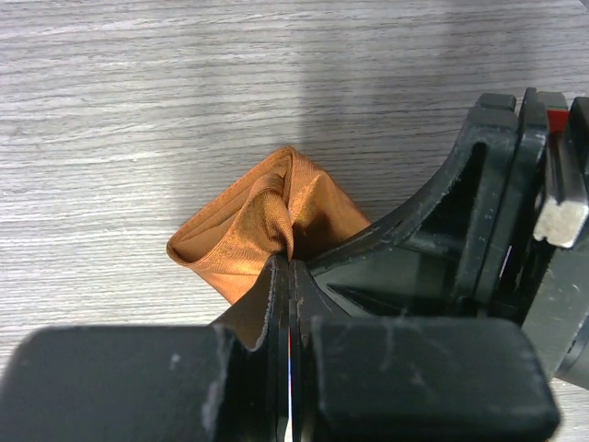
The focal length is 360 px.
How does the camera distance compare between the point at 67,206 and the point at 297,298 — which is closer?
the point at 297,298

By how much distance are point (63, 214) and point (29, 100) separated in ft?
0.165

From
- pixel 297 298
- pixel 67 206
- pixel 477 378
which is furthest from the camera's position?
pixel 67 206

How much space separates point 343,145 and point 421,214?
0.071 m

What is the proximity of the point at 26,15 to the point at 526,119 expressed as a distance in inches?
6.81

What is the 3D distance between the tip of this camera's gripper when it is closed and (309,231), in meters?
0.018

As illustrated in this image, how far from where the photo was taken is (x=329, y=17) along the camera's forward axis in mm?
140

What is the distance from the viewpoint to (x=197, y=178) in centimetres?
16.3

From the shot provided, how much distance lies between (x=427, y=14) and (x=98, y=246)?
0.178m

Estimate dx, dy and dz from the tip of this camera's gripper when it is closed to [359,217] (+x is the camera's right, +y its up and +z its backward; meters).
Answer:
(0.031, 0.021, -0.009)

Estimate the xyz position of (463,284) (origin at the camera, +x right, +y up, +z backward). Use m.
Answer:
(0.047, -0.017, -0.100)

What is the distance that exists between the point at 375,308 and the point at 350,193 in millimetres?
56

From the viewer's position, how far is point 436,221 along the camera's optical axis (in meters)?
0.101

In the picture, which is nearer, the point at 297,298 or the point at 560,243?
the point at 560,243

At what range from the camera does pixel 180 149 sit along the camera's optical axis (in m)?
0.158

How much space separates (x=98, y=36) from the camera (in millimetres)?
139

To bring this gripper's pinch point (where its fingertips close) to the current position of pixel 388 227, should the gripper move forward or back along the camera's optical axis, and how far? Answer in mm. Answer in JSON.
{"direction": "back", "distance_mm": 29}

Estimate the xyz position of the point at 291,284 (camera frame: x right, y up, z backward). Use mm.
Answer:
(-1, -21, -121)

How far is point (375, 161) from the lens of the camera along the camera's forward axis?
0.537 feet

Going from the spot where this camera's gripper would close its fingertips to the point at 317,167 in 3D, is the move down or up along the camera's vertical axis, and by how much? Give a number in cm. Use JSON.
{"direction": "up", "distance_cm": 4.1}

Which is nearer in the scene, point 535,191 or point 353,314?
point 535,191

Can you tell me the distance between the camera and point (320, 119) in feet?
0.510

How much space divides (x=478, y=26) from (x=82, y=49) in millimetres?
158

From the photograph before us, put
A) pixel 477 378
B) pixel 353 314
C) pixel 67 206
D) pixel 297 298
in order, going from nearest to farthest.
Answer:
pixel 477 378
pixel 297 298
pixel 353 314
pixel 67 206

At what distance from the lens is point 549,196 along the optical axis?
65 millimetres

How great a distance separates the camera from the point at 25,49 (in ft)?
0.459

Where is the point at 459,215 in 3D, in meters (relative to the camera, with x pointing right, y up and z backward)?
(0.045, 0.002, -0.097)
